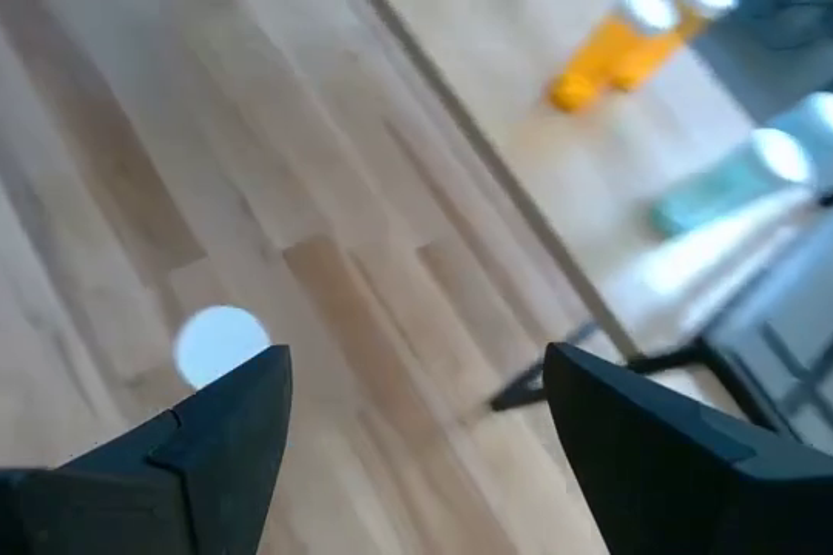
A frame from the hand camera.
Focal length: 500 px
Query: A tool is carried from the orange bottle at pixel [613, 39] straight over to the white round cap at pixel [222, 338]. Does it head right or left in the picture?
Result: Left
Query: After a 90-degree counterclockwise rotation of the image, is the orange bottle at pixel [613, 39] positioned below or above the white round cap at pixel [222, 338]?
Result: Above
